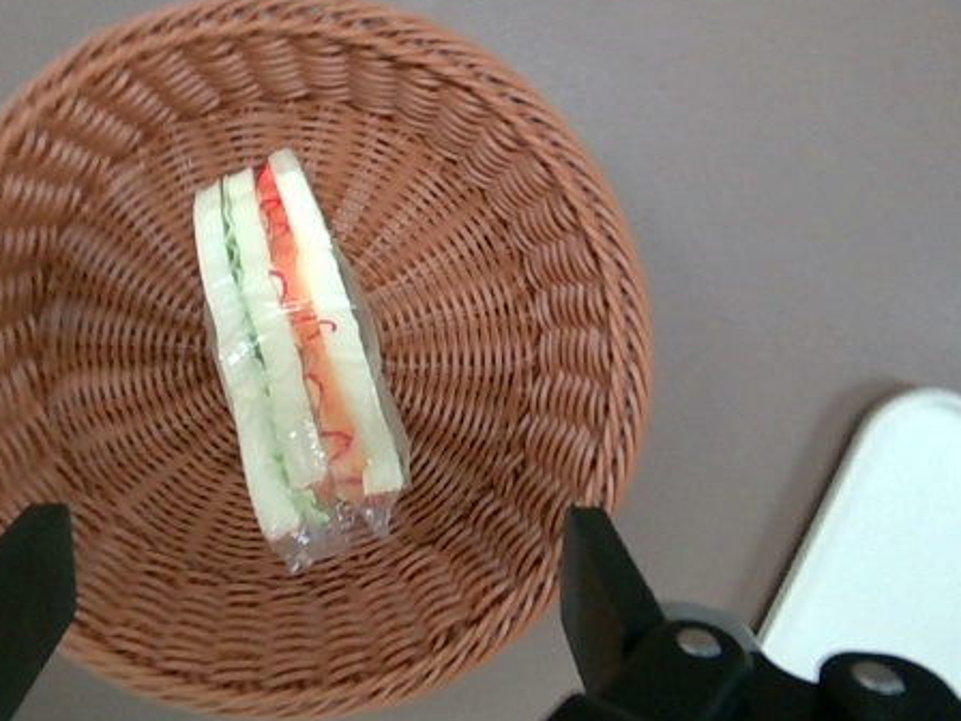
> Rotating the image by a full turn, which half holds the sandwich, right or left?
Left
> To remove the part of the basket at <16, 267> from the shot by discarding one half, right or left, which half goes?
Left
